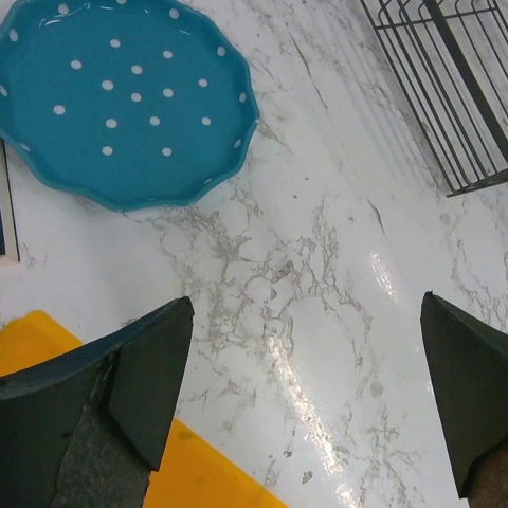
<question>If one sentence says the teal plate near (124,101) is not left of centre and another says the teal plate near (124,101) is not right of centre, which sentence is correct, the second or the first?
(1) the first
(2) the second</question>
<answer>(2)</answer>
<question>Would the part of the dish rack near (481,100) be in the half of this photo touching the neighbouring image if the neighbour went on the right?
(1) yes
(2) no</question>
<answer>(1)</answer>
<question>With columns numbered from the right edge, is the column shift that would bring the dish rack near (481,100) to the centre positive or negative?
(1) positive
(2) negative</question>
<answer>(1)</answer>
